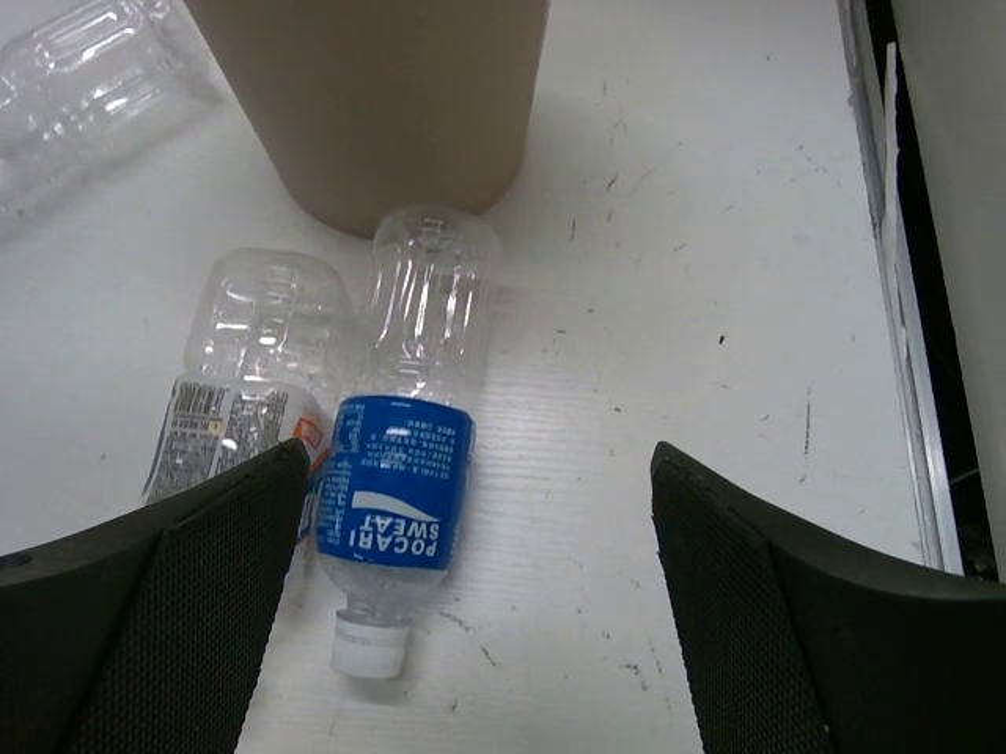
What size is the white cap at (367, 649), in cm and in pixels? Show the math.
Real size ≈ 2.9 cm
Edges: (334, 645), (403, 655)
Apparent size = sqrt((403 - 334)^2 + (655 - 645)^2) = 70 px
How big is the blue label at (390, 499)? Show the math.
Real size ≈ 6.7 cm
Edges: (380, 563), (406, 400)
Apparent size = sqrt((406 - 380)^2 + (563 - 400)^2) = 165 px
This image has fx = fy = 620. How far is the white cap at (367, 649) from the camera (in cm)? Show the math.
Depth = focal length * real size / apparent size = 620 * 2.9 / 70 = 25.7 cm
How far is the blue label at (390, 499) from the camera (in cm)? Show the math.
Depth = focal length * real size / apparent size = 620 * 6.7 / 165 = 25.2 cm
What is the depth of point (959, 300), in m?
0.404
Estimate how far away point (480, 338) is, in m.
0.315
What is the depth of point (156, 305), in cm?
34.3
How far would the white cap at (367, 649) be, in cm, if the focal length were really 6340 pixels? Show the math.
Depth = focal length * real size / apparent size = 6340 * 2.9 / 70 = 262.7 cm
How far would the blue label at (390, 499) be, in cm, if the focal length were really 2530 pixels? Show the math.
Depth = focal length * real size / apparent size = 2530 * 6.7 / 165 = 102.7 cm
